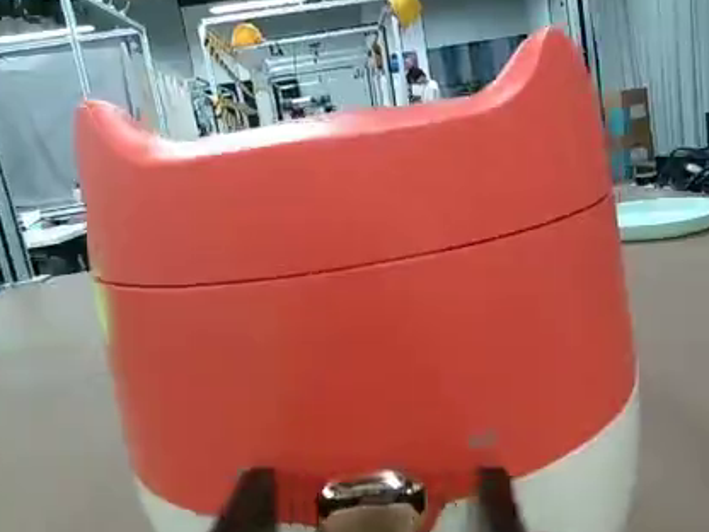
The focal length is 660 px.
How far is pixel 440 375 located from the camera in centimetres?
15.2

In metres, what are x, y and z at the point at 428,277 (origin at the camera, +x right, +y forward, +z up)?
(0.017, 0.148, -0.002)

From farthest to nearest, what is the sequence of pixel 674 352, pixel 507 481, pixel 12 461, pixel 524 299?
pixel 12 461 > pixel 674 352 > pixel 524 299 > pixel 507 481

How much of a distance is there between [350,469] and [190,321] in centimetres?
5.1

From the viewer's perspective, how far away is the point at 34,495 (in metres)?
0.394

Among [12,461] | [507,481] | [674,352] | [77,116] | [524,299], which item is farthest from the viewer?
[12,461]

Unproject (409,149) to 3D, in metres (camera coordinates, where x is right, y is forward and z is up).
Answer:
(0.012, 0.143, 0.025)

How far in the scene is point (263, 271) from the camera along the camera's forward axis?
0.149 m

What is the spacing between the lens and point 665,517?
0.261m

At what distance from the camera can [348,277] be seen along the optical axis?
147 mm

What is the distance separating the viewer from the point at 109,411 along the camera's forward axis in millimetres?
509

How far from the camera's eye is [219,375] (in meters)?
0.159

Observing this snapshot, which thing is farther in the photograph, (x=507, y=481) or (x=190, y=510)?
(x=190, y=510)

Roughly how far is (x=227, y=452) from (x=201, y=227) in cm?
5.5

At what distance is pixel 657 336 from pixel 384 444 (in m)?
0.366

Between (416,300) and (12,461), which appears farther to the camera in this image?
(12,461)

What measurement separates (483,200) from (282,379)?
0.061m

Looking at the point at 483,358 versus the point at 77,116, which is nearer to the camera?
the point at 483,358

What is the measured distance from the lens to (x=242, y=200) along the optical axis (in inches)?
5.80

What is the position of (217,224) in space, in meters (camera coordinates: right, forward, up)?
(-0.030, 0.150, 0.009)

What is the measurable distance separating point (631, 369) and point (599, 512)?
4.2 cm

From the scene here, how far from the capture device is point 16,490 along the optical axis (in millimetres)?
406

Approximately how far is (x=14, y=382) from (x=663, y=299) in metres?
0.582
